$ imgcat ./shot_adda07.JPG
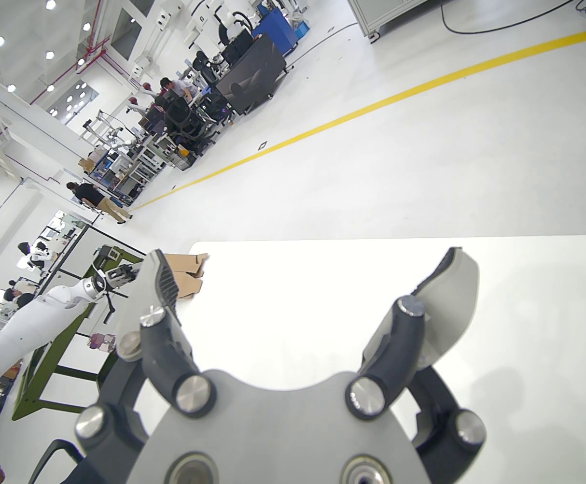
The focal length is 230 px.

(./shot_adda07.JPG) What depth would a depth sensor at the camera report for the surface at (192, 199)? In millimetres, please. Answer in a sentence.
The camera is 3128 mm from the surface at (192, 199).
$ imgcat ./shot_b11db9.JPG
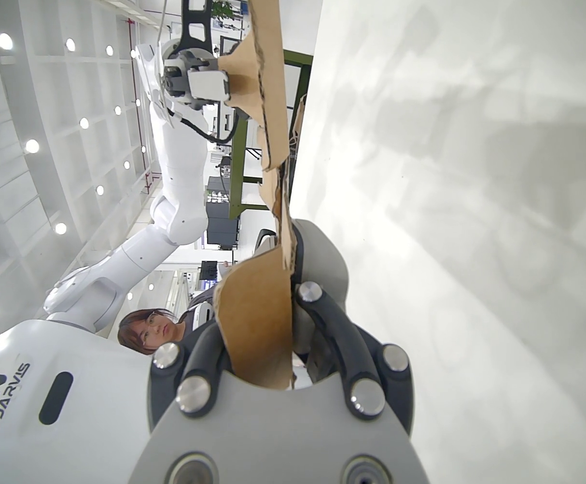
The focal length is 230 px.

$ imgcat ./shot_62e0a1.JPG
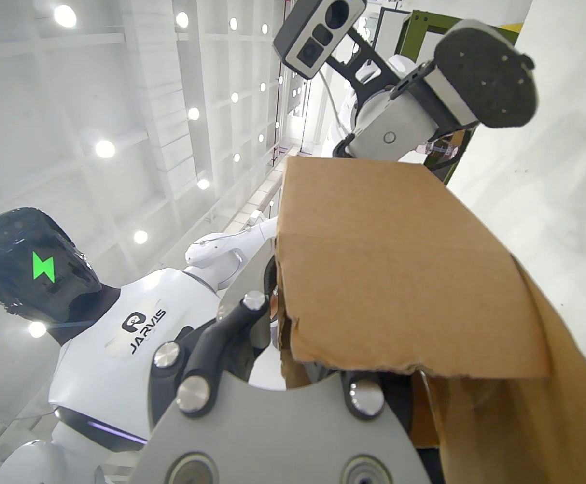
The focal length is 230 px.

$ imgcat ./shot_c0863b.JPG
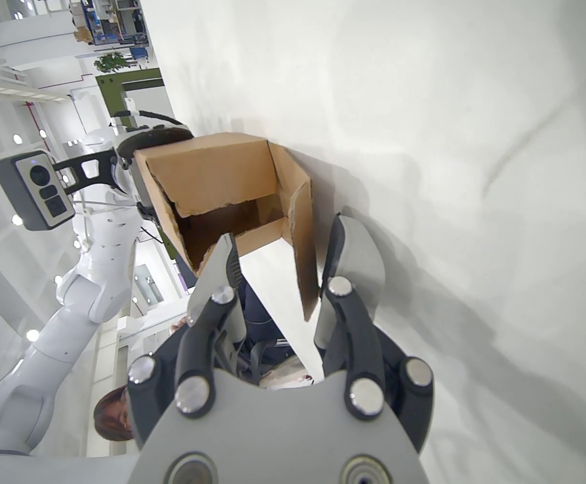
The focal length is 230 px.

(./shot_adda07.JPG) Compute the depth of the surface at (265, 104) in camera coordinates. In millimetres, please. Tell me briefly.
Maybe 3355 mm.
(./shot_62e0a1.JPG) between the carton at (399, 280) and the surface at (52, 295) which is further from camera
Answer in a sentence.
The surface at (52, 295) is farther.
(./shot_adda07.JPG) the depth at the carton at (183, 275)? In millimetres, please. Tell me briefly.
Maybe 682 mm.
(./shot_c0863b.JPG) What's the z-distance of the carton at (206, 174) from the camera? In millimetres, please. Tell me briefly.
Somewhere near 133 mm.
